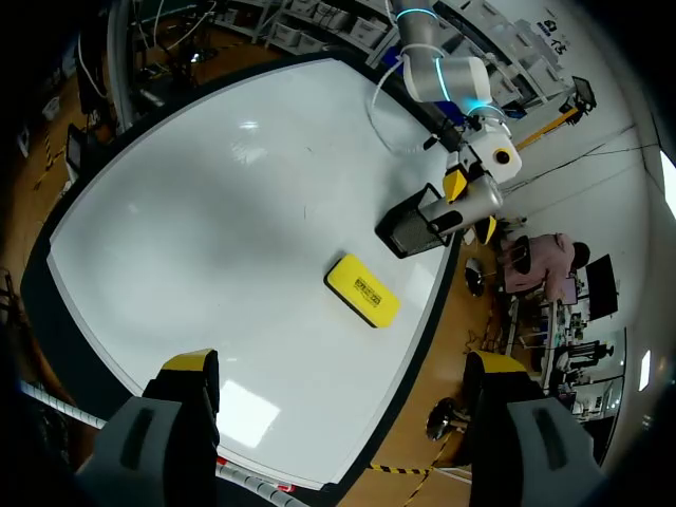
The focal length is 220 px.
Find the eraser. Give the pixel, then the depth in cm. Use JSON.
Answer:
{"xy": [361, 289], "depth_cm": 29.5}

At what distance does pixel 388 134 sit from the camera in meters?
0.468

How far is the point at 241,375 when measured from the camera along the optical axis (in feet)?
0.706

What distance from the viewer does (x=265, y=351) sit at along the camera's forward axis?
23.8 centimetres

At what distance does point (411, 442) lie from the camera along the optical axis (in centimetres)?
110.2

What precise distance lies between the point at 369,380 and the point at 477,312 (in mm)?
1920

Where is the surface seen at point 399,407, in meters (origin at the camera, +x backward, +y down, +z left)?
(-0.298, 0.243, -0.092)

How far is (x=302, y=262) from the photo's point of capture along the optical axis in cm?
29.2

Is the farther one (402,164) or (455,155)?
(402,164)

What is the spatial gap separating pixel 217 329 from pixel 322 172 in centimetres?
28.0

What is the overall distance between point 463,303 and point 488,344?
0.633 metres

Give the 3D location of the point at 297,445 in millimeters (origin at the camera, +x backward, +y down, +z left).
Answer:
(-212, 245, 61)

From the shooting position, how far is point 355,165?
386mm

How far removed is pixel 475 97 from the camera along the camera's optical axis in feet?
1.025

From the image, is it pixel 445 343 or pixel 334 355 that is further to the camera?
pixel 445 343

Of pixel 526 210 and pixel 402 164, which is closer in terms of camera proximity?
pixel 402 164

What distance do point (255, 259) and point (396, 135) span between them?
45.0cm

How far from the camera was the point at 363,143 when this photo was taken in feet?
1.366
